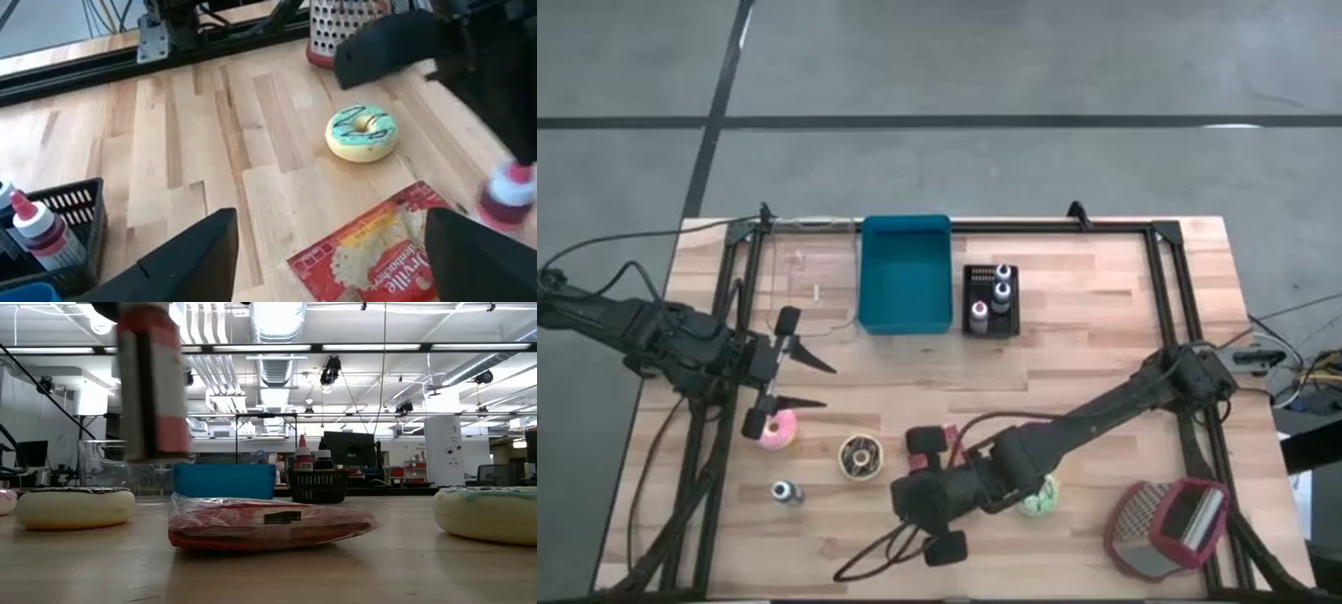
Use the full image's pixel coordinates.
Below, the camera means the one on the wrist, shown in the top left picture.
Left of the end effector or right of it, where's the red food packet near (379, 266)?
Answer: It's right for the red food packet near (379, 266).
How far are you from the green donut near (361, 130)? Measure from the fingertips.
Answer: I estimate 40.8 centimeters.
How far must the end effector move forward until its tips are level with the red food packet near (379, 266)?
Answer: 23.0 centimeters.
